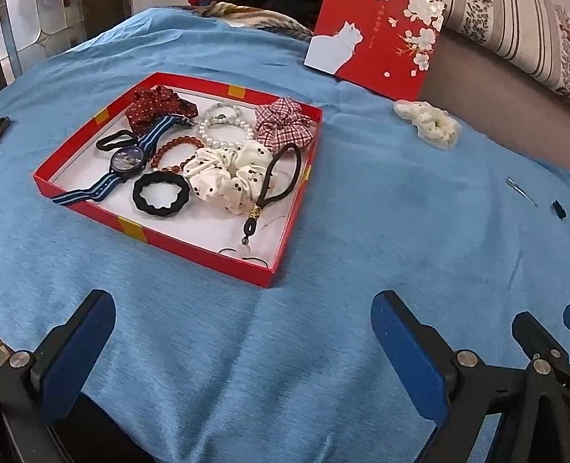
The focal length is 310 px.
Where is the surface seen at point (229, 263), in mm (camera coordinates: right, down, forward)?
(-43, 26, 240)

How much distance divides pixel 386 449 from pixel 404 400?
0.04 meters

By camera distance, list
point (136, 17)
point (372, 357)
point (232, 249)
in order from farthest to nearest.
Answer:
point (136, 17) > point (232, 249) > point (372, 357)

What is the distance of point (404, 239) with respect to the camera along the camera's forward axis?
324mm

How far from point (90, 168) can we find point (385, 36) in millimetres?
544

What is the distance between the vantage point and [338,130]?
423 mm

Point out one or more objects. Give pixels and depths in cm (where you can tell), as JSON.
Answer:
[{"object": "watch", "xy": [126, 162], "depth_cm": 28.5}, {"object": "black ring-shaped hair tie", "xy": [161, 195]}, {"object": "silver hair clip", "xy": [522, 191]}, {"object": "cream scrunchie", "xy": [429, 122], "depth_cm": 45.4}, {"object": "red tray", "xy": [166, 242], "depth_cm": 24.2}, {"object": "red box lid", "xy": [377, 30], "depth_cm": 47.3}]

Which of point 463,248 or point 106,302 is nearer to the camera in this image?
point 106,302

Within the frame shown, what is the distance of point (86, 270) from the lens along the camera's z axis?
0.734ft

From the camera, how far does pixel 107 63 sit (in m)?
0.45

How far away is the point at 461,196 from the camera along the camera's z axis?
15.39 inches

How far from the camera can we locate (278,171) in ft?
1.11

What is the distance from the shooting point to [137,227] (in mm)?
234

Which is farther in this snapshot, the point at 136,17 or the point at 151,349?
the point at 136,17

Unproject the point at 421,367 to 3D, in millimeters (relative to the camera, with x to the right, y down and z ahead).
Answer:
(40, 40, 77)

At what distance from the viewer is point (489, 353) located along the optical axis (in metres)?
0.25

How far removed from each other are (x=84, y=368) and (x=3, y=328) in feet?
0.69

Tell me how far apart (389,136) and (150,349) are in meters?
0.42
